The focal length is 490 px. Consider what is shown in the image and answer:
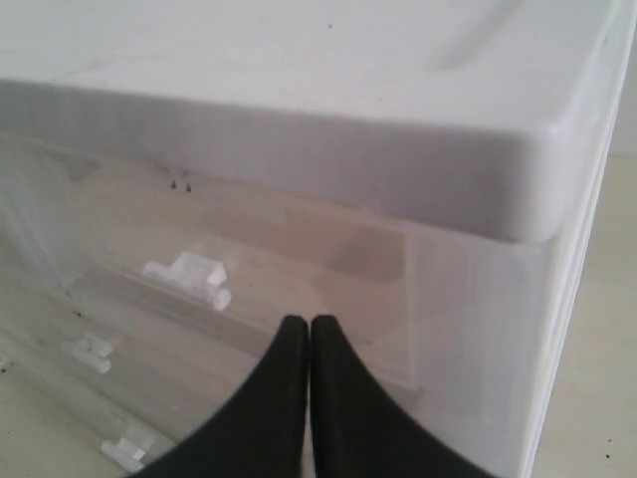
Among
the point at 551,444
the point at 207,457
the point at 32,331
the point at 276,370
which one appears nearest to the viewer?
the point at 207,457

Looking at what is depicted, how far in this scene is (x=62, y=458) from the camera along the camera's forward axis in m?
0.297

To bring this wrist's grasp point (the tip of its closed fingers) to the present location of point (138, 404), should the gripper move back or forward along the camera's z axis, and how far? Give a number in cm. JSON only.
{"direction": "forward", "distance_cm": 20.2}

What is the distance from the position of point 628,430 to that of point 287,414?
0.873ft

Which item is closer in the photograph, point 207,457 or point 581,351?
point 207,457

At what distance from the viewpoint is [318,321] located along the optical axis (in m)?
0.112

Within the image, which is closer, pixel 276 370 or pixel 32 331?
pixel 276 370

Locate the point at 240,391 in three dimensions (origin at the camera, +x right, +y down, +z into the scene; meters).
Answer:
(-0.013, 0.028, 0.082)

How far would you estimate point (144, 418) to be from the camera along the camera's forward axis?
0.314m

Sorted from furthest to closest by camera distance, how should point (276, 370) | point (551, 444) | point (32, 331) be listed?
point (32, 331) > point (551, 444) > point (276, 370)

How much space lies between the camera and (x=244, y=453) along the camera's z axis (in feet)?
0.207

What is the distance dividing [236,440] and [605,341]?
31.5 centimetres

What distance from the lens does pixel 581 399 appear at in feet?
0.923

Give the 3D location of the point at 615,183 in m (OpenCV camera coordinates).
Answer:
(0.272, -0.035, 0.452)

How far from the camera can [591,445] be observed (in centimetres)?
25.9

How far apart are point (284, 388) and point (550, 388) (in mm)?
258

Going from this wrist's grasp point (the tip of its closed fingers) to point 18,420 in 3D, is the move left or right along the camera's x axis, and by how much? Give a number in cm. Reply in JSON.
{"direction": "left", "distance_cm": 19.6}

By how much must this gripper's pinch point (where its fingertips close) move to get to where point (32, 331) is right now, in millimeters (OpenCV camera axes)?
(-227, 55, 276)

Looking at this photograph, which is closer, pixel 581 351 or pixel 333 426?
pixel 333 426

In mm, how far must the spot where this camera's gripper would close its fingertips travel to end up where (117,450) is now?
236

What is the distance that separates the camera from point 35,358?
370 millimetres

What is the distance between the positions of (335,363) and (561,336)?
26.3 centimetres

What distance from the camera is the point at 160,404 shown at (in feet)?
1.051

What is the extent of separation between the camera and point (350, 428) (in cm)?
7.1

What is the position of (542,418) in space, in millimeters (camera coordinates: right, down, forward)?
(124, 108, 273)

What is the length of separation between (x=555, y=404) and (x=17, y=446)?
326 millimetres

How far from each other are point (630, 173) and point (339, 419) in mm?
492
